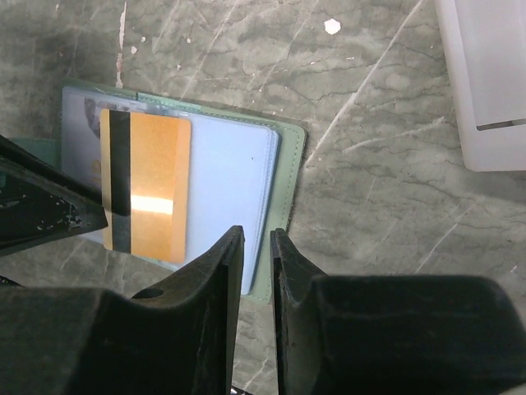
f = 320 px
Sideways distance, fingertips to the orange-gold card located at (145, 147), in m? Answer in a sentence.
Laterally, the orange-gold card located at (145, 147) lies away from the gripper tips by 0.066 metres left.

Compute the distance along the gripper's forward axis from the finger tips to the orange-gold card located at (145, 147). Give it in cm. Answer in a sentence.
In the pointing direction, the distance still to close between the jaws and the orange-gold card located at (145, 147) is 5.2 centimetres.

